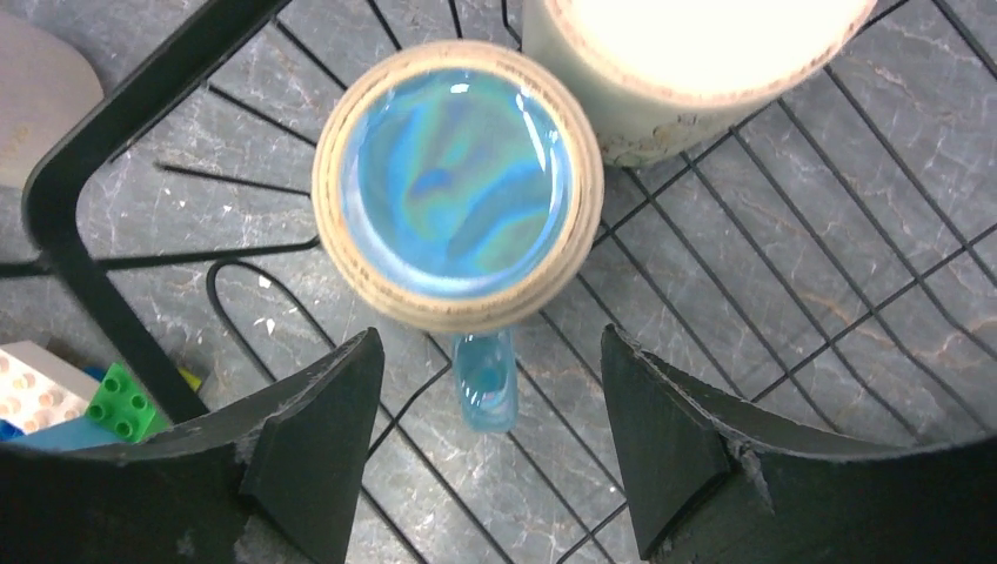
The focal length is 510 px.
sideways offset of the blue butterfly mug at 459,169 from fingertips: Left: 9 mm
forward gap from fingertips along the gripper's pointing direction to the blue butterfly mug at 459,169: 31 mm
